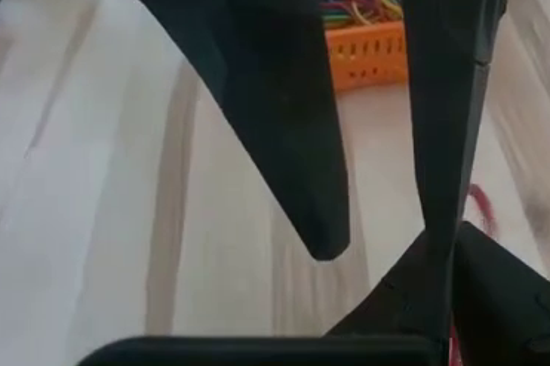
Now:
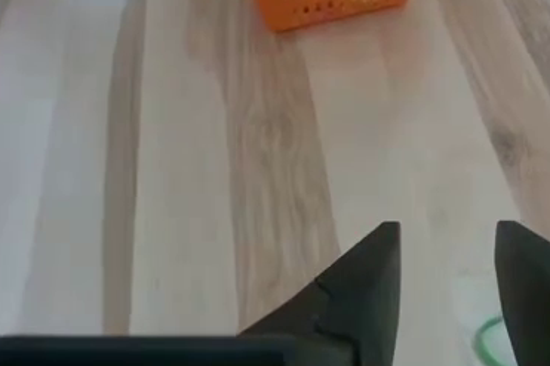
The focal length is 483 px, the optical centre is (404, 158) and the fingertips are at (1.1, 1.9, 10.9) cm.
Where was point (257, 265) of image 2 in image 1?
[294, 327]
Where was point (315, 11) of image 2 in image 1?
[360, 76]
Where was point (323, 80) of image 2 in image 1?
[364, 143]
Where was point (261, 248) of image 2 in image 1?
[299, 310]
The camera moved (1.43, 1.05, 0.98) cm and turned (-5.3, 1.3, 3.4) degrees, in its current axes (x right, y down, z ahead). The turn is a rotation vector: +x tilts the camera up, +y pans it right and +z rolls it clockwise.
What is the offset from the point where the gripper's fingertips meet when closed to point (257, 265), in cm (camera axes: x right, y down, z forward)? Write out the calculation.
In image 1: (294, 327)
Lens distortion: small
Without the rotation = (294, 327) rotated by (5.3, -1.3, -3.4) degrees = (294, 285)
Shift in x = 294 - 257 = 37 px
Pixels from centre = 294 - 404 = -110 px
Depth = (focal length * move right - pixels from centre * move ahead) / shift = (483 * 1.43 - (-110) * 0.98) / 37 = (690.69 - (-107.8)) / 37 = 798.49 / 37 = 21.6 cm
Right of the camera = (x - centre x) * depth / focal length = (257 - 404) * 21.6 / 483 = -6.6 cm
Down from the camera = (y - centre y) * depth / focal length = (265 - 158) * 21.6 / 483 = 4.8 cm
Offset = (right, down, depth) - fingertips = (-6.6, 4.8, 21.6) - (1.1, 1.9, 10.9) = (-7.7, 2.9, 10.7) cm
Would closing now pinch that exact spot? no
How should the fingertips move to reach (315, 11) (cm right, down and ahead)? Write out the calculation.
In image 1: (360, 76)
Lens distortion: small
Without the rotation = (360, 76) rotated by (5.3, -1.3, -3.4) degrees = (342, 32)
Shift in x = 342 - 315 = 27 px
Pixels from centre = 342 - 404 = -62 px
Depth = (focal length * move right - pixels from centre * move ahead) / shift = (483 * 1.43 - (-62) * 0.98) / 27 = (690.69 - (-60.76)) / 27 = 751.45 / 27 = 27.8 cm
Right of the camera = (x - centre x) * depth / focal length = (315 - 404) * 27.8 / 483 = -5.1 cm
Down from the camera = (y - centre y) * depth / focal length = (11 - 158) * 27.8 / 483 = -8.5 cm
Offset = (right, down, depth) - fingertips = (-5.1, -8.5, 27.8) - (1.1, 1.9, 10.9) = (-6.2, -10.4, 16.9) cm
Would closing now pinch that exact spot? no
